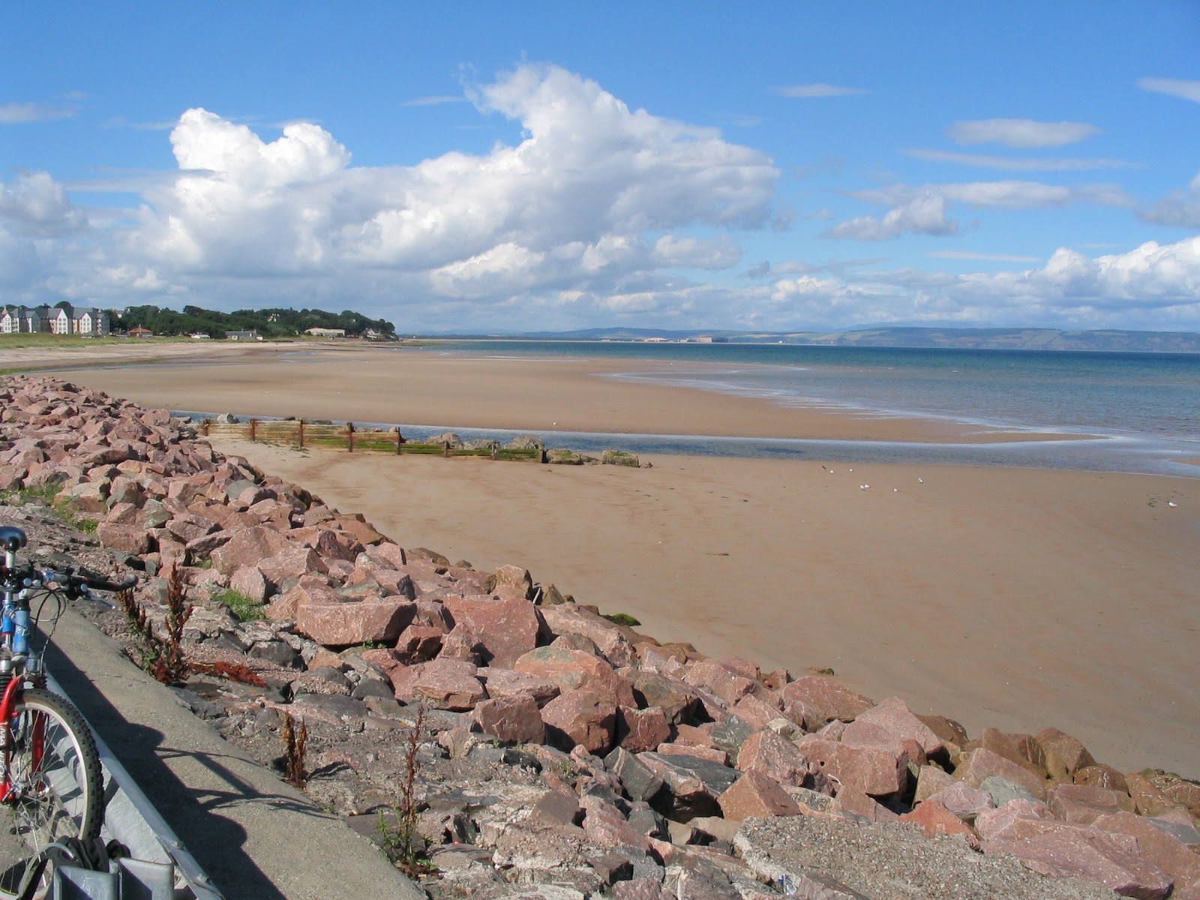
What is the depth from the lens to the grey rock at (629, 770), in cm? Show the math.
Edges: (608, 754), (654, 795)
Real span parallel to the image plane ≈ 32.0 cm
Apparent span = √((654 - 608)² + (795 - 754)²) = 62 px
Focal length ≈ 960 px
Depth = focal length × real span / apparent span = 960 × 32.0 / 62 = 495.5 cm
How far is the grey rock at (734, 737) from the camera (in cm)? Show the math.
Edges: (739, 717), (719, 749)
Real span parallel to the image plane ≈ 24.3 cm
Apparent span = √((739 - 719)² + (749 - 717)²) = 38 px
Depth = focal length × real span / apparent span = 960 × 24.3 / 38 = 613.9 cm
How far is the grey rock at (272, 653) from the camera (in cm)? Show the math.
Edges: (248, 650), (304, 666)
Real span parallel to the image plane ≈ 36.0 cm
Apparent span = √((304 - 248)² + (666 - 650)²) = 58 px
Depth = focal length × real span / apparent span = 960 × 36.0 / 58 = 595.9 cm
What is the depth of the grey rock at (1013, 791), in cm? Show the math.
Edges: (980, 785), (1039, 799)
Real span parallel to the image plane ≈ 36.9 cm
Apparent span = √((1039 - 980)² + (799 - 785)²) = 61 px
Depth = focal length × real span / apparent span = 960 × 36.9 / 61 = 580.7 cm
